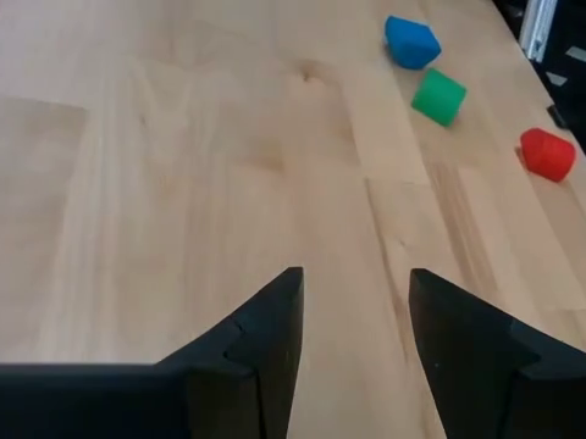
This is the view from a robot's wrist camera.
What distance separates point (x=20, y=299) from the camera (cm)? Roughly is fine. 14
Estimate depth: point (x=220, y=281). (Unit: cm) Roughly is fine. 16
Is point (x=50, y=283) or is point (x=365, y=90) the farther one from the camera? point (x=365, y=90)
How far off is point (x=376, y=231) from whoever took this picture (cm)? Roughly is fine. 20
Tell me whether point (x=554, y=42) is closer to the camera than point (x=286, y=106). Nope.
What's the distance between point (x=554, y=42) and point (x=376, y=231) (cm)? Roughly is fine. 49
